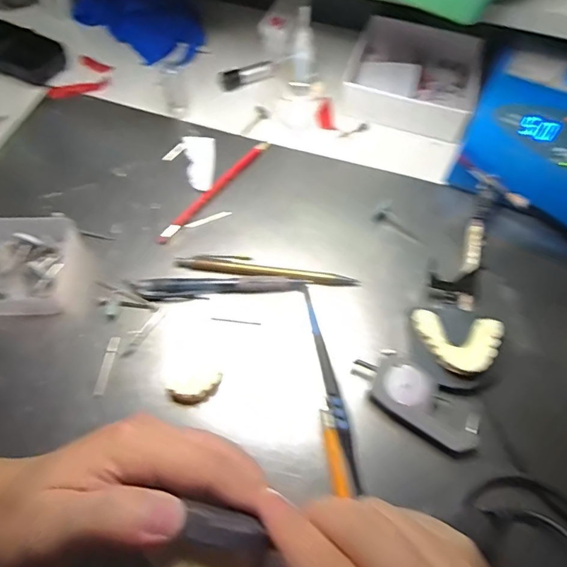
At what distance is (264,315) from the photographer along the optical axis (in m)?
0.354

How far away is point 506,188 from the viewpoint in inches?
14.75

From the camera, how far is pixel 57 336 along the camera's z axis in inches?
13.31

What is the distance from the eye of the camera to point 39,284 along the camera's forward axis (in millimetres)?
351

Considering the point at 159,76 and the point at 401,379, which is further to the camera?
the point at 159,76

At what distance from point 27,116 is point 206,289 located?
0.935ft

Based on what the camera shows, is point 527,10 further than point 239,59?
No

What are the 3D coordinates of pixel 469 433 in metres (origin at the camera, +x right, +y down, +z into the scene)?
(0.126, 0.101, 0.301)

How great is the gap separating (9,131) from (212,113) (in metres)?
0.202

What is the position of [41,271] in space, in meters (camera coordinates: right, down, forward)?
(-0.192, -0.010, 0.350)

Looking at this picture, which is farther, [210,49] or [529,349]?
[210,49]

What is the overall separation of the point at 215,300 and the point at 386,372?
142 mm

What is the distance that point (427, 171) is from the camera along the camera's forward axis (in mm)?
424

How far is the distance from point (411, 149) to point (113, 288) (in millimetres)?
311

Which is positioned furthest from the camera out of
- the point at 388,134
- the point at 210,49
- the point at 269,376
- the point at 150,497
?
the point at 210,49

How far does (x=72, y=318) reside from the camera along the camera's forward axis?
34.5 centimetres

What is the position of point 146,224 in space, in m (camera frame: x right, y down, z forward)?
(-0.118, -0.051, 0.378)

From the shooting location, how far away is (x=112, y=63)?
1.590 feet

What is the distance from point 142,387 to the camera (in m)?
0.324

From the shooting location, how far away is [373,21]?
18.40 inches

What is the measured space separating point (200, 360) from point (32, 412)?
11.8 cm

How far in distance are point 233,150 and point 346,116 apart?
0.410 feet

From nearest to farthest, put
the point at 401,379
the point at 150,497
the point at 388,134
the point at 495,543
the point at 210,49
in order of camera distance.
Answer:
1. the point at 150,497
2. the point at 495,543
3. the point at 401,379
4. the point at 388,134
5. the point at 210,49
